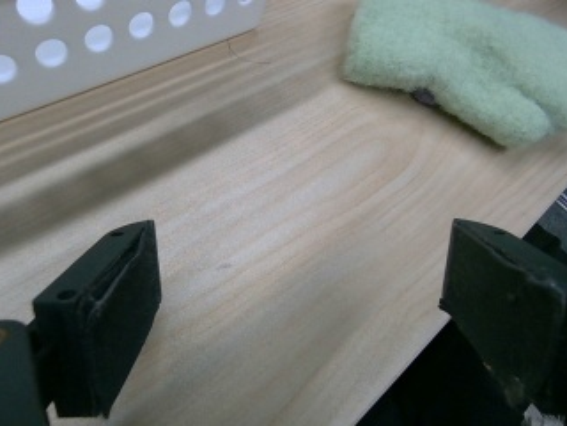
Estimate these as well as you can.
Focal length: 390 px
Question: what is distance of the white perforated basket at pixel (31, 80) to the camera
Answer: I'd estimate 4.5 in.

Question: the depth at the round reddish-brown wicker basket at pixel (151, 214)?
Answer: No round reddish-brown wicker basket in view, so I can't say.

